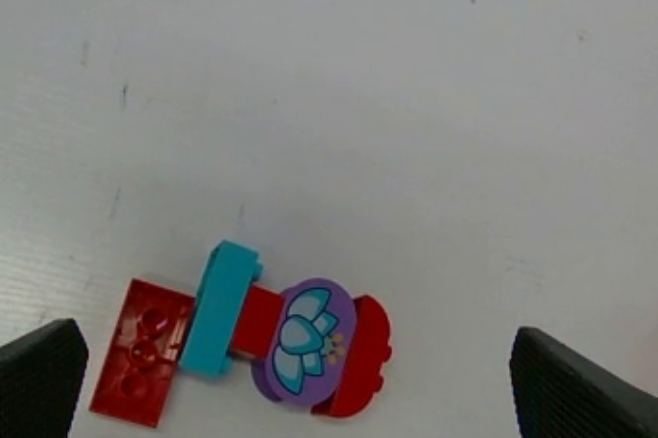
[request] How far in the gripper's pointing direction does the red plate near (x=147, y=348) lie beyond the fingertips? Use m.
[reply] 0.108 m
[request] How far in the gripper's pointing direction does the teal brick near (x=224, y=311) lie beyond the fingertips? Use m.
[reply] 0.122 m
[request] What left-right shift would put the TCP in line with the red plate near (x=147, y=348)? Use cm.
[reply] Left 7.8 cm
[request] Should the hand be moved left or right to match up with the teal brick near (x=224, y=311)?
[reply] Left
